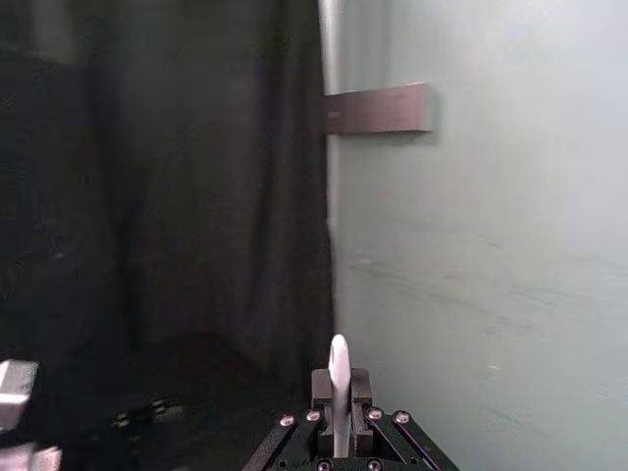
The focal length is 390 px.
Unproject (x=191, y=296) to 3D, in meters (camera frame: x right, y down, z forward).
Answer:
(-0.292, 0.146, 0.928)

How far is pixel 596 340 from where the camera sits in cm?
60.7

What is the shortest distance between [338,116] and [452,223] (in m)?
0.350

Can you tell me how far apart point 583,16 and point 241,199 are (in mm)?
703

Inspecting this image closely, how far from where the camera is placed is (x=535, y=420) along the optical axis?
69.6 centimetres

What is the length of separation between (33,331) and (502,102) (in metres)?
0.968

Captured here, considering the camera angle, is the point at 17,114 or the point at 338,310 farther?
the point at 338,310

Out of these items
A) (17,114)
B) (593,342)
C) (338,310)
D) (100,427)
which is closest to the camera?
(100,427)

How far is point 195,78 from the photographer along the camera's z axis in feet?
2.631

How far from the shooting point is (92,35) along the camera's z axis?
2.289 ft

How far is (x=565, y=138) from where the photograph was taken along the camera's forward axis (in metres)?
0.593

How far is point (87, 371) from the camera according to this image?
0.795 meters

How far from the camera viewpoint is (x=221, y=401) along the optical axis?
69.7 centimetres

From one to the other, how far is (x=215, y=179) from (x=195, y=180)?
4.3 centimetres

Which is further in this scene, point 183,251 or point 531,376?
point 183,251

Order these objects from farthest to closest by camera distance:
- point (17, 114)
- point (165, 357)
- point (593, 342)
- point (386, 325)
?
1. point (386, 325)
2. point (165, 357)
3. point (17, 114)
4. point (593, 342)

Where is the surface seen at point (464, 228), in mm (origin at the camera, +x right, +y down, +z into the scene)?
(288, -15, 736)

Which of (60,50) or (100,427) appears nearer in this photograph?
(100,427)

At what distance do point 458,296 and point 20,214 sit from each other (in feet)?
2.769

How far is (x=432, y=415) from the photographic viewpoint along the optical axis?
861 mm

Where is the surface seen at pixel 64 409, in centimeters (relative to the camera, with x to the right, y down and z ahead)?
(-44.3, 30.8, 68.0)

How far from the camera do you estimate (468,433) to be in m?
0.801

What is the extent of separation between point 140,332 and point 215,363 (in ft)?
0.681
